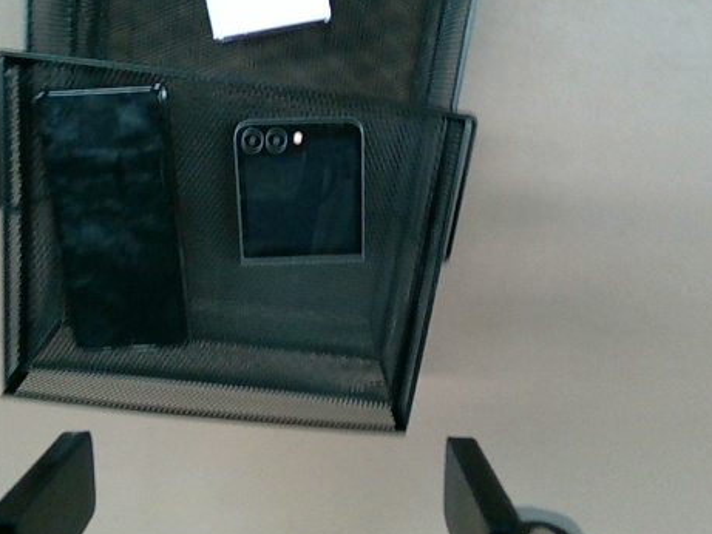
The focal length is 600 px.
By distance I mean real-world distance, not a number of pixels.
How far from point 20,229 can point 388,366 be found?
0.251 m

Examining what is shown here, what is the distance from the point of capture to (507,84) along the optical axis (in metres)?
0.466

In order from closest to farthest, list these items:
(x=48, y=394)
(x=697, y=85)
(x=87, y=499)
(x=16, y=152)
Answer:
(x=87, y=499)
(x=16, y=152)
(x=48, y=394)
(x=697, y=85)

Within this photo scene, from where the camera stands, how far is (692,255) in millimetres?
532

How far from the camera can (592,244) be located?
1.698 ft

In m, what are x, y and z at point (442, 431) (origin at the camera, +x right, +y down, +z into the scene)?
(0.078, 0.150, 0.562)

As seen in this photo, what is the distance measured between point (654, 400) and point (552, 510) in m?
0.144

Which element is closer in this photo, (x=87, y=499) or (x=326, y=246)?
(x=87, y=499)

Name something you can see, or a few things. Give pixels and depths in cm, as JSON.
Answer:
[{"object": "flip phone", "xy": [301, 190], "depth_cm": 33.7}, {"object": "slab", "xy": [111, 213], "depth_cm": 33.2}]

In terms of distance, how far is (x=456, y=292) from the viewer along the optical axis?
518mm

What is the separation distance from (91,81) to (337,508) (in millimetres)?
443

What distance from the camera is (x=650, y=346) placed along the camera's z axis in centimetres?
55.6

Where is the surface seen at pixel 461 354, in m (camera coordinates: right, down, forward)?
(0.091, 0.076, 0.538)

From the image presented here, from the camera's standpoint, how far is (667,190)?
20.07 inches

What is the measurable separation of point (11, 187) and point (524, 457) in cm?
49.0

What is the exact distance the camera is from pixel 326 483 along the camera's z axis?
0.567 metres

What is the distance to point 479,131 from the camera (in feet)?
1.562
